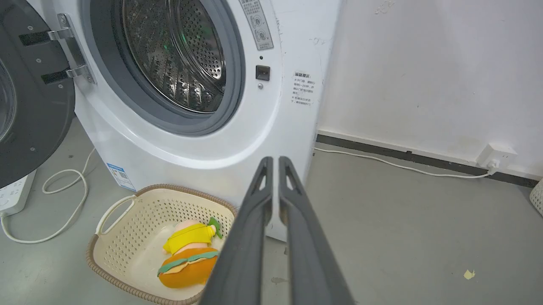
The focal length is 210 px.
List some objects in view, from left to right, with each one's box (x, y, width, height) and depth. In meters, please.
1. white washing machine: [3, 0, 339, 205], 0.411 m
2. beige laundry basket: [87, 184, 150, 121], 0.534 m
3. orange hamburger plush toy: [157, 217, 65, 71], 0.470 m
4. white power adapter: [476, 143, 41, 32], 0.748 m

